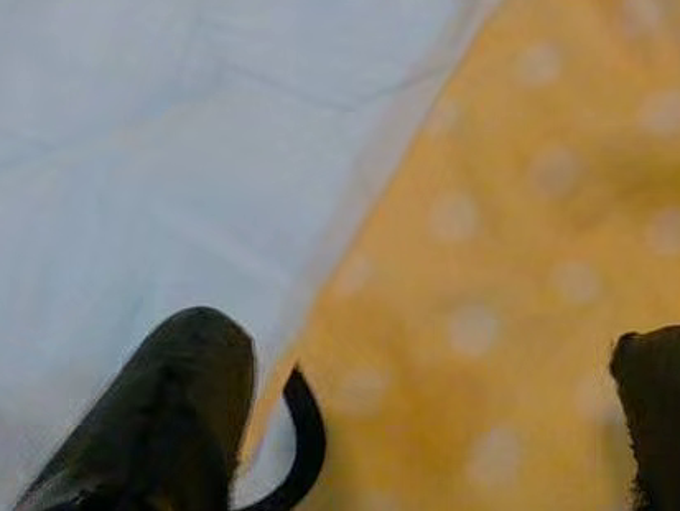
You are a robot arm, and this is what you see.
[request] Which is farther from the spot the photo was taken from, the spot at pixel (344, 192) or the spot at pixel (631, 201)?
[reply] The more distant is the spot at pixel (344, 192).
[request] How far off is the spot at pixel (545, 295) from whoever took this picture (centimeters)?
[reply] I'd estimate 15.0 cm.
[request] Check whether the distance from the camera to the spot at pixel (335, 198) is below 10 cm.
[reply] Nope.
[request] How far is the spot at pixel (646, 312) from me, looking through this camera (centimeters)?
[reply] 14.1 cm or so.
